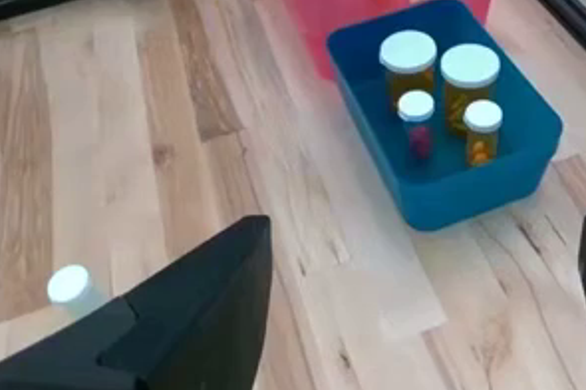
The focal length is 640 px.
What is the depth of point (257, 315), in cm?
9.8
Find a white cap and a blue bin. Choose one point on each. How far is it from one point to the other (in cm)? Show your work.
White cap: at (471, 62), depth ≈ 50.8 cm
Blue bin: at (445, 192), depth ≈ 45.4 cm
Difference in the image plane ≈ 10.0 cm
Depth difference = 50.8 - 45.4 = 5.4 cm
Straight-line distance = √(difference in the image plane² + depth difference²) = √(10.0² + 5.4²) = 11.4 cm
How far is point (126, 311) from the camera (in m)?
0.07
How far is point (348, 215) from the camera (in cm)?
50.4
